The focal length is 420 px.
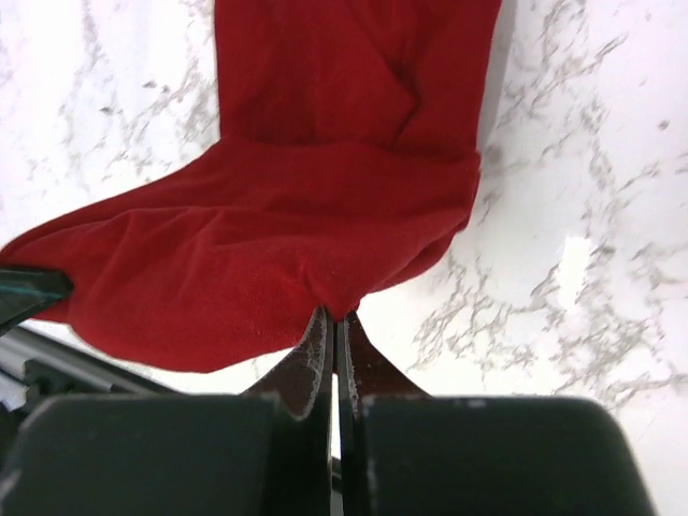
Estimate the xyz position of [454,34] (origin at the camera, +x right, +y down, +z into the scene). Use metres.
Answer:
(0.073, -0.147, 0.273)

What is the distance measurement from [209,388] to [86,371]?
7.39 inches

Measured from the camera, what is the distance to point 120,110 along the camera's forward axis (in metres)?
0.42

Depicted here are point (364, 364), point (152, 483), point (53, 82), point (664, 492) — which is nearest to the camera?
point (152, 483)

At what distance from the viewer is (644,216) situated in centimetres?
26.0

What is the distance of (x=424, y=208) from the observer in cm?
25.8

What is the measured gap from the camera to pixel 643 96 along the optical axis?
25.1cm

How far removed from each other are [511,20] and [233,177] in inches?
8.30

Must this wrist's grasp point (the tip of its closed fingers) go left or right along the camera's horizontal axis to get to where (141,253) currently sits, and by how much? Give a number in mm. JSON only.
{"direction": "left", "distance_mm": 91}

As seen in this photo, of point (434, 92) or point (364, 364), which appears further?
point (434, 92)

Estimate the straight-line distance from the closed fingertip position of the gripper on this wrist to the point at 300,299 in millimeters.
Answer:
15

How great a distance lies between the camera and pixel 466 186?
269 mm

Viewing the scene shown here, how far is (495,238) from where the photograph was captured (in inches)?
11.72

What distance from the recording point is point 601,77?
0.844 feet

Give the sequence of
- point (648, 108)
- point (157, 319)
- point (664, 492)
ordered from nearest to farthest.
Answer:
point (157, 319)
point (648, 108)
point (664, 492)

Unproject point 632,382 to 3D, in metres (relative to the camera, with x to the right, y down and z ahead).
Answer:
(0.194, 0.082, 0.278)

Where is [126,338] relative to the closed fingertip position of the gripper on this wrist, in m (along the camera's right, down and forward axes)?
(-0.098, 0.016, 0.044)

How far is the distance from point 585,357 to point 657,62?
18.9 centimetres

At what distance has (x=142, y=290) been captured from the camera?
192 millimetres

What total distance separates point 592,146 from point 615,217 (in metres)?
0.05

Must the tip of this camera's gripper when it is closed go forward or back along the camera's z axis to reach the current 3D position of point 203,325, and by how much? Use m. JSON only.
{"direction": "forward", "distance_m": 0.030}

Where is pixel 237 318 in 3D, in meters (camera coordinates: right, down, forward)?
(-0.043, 0.024, 0.172)

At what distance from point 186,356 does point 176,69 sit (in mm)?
304

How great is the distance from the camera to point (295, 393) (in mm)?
76

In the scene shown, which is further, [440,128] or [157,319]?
[440,128]

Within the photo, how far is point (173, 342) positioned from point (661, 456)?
1.041 ft

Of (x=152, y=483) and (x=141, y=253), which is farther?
(x=141, y=253)
